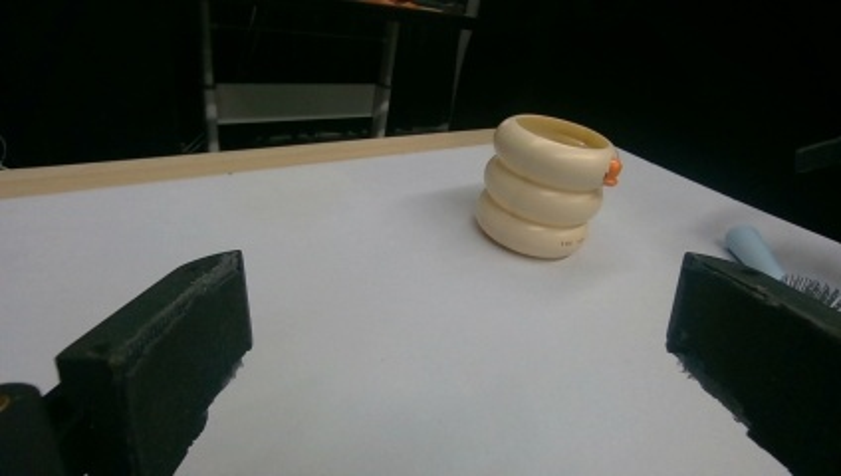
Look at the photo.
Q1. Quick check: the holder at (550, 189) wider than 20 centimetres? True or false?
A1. False.

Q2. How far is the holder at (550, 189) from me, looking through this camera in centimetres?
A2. 33.3

